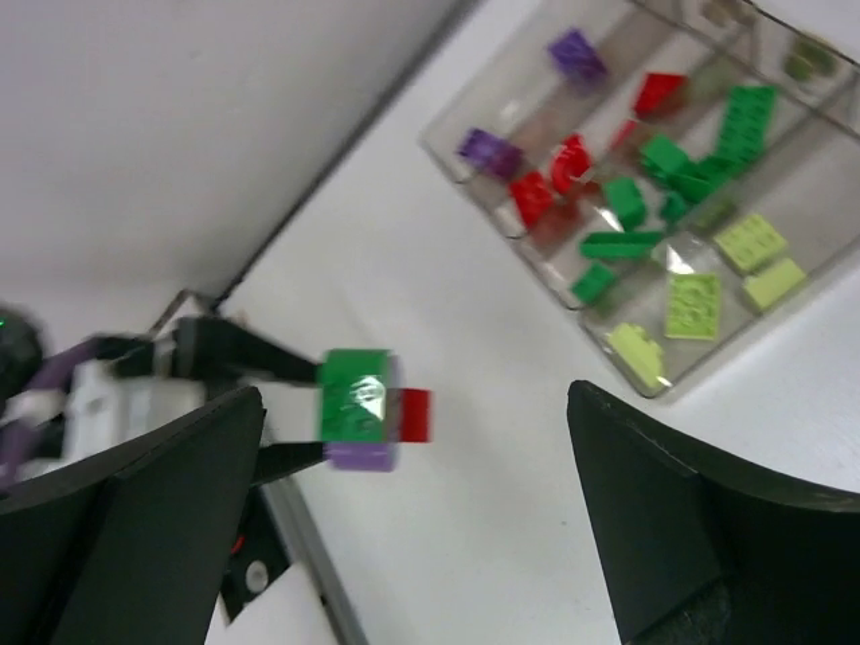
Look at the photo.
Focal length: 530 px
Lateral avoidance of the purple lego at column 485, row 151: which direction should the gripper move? left
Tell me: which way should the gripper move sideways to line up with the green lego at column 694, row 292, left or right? right
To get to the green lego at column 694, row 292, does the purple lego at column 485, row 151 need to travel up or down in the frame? down
